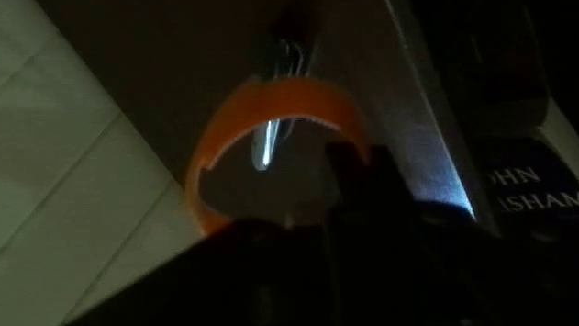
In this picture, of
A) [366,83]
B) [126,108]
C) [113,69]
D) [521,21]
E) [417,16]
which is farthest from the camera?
[126,108]

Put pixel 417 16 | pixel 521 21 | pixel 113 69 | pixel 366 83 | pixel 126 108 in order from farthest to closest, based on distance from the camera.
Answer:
pixel 126 108 → pixel 113 69 → pixel 521 21 → pixel 366 83 → pixel 417 16

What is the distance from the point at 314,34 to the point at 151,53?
0.508 feet

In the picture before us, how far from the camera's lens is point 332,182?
0.511 ft

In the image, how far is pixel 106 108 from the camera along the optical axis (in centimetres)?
54.5

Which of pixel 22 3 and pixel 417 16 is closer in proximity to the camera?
pixel 417 16

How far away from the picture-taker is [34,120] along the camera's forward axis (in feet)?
1.624

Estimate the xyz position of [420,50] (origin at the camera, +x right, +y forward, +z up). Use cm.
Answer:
(5.9, 30.7, 5.2)

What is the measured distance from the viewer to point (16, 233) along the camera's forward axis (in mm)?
489

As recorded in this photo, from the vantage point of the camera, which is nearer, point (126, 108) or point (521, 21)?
point (521, 21)

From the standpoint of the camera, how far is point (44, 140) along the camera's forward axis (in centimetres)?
50.2

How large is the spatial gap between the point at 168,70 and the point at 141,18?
0.047m

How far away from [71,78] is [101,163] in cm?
7.3

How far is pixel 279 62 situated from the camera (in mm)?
341

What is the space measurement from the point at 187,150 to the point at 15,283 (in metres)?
0.162

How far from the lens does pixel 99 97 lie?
540mm

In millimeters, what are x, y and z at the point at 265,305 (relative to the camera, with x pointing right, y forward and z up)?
(-4, 123, -25)

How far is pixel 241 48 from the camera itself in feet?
1.238

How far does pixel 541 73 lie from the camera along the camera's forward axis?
0.453 metres

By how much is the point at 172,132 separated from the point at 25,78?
12.0cm

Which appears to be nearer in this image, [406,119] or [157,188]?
[406,119]

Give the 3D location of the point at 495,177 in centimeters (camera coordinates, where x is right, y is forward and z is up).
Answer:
(14.7, 50.2, -1.0)

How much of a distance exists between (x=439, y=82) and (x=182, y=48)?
170 millimetres
